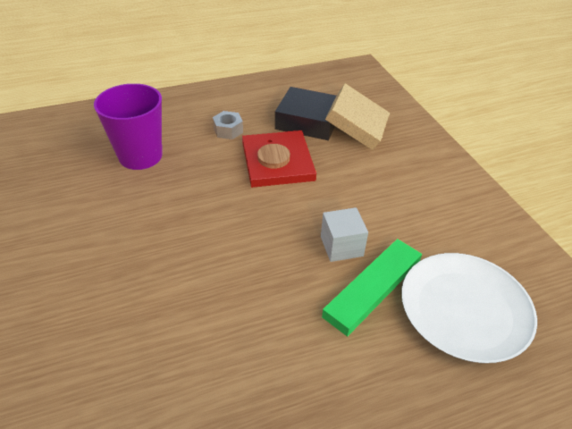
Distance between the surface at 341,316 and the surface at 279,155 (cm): 25cm
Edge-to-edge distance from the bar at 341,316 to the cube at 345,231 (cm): 2cm
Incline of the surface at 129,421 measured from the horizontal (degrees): 0 degrees
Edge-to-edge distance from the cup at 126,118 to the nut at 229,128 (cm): 8cm
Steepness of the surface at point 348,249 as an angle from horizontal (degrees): 90 degrees
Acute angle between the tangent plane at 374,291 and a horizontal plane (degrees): 0 degrees
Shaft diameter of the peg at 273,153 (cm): 4cm
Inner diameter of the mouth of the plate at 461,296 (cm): 13cm
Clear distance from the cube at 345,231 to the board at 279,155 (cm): 10cm
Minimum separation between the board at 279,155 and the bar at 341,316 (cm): 14cm
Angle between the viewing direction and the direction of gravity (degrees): 45 degrees
